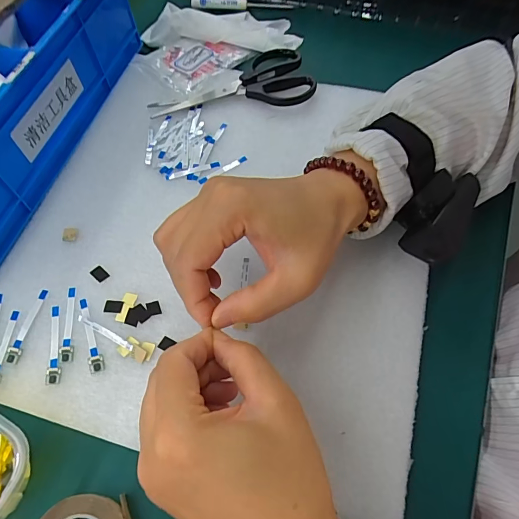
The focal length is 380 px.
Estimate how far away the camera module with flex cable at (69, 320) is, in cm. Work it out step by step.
Edges: (69, 288), (66, 362)
True size ≈ 5.6 cm
Size in the image = √((69 - 66)² + (362 - 288)²) = 74 px
Distance from the camera = focal length · true size / size in the image = 380 · 5.6 / 74 = 28.8 cm
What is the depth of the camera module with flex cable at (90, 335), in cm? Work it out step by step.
Edges: (84, 298), (97, 372)
True size ≈ 5.6 cm
Size in the image = √((97 - 84)² + (372 - 298)²) = 75 px
Distance from the camera = focal length · true size / size in the image = 380 · 5.6 / 75 = 28.4 cm
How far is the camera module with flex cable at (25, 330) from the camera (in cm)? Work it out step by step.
Edges: (46, 289), (9, 363)
True size ≈ 6.2 cm
Size in the image = √((46 - 9)² + (363 - 289)²) = 83 px
Distance from the camera = focal length · true size / size in the image = 380 · 6.2 / 83 = 28.4 cm
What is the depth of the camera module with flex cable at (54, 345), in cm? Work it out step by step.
Edges: (58, 306), (52, 384)
True size ≈ 5.8 cm
Size in the image = √((58 - 52)² + (384 - 306)²) = 78 px
Distance from the camera = focal length · true size / size in the image = 380 · 5.8 / 78 = 28.3 cm
